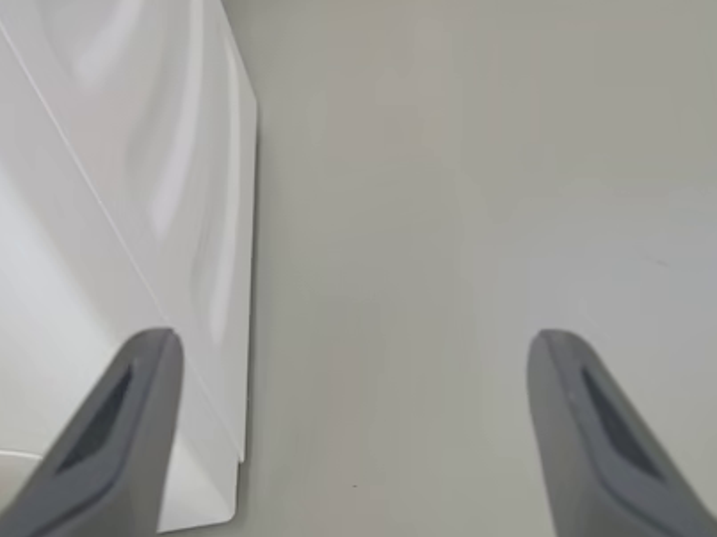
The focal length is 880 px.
### Please report the distance between the lens and the spot at column 235, row 290. Round it.
0.57 meters

### What is the depth value of the spot at column 244, row 480? Round it.
0.52 meters

### As seen in the photo, which lies farther from the camera: the spot at column 54, row 160 or the spot at column 550, row 66?
the spot at column 550, row 66

### Camera-to-spot at column 399, row 441 range? Round it.
0.51 meters

### Tell me how far into the scene the spot at column 201, row 137 sits, measured from the camera. Round it.
0.56 meters

### how far away is the spot at column 64, row 136 from the spot at column 399, row 441
Round it.
0.27 meters

### What's the z-distance of the spot at column 64, row 136 from the camera? Round it.
0.35 meters

